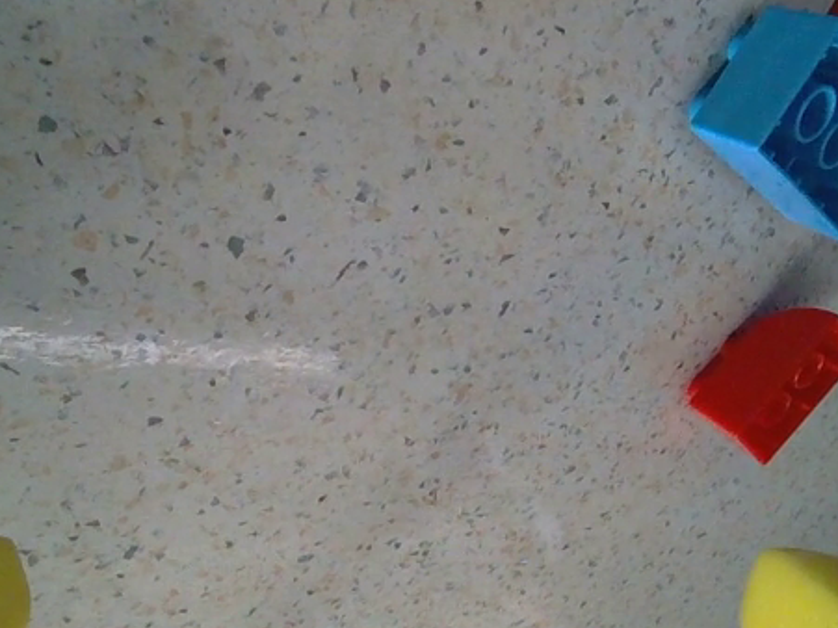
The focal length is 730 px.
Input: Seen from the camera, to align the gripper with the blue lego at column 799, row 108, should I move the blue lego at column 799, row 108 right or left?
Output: Left.
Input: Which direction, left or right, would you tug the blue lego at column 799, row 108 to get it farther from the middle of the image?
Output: Right.
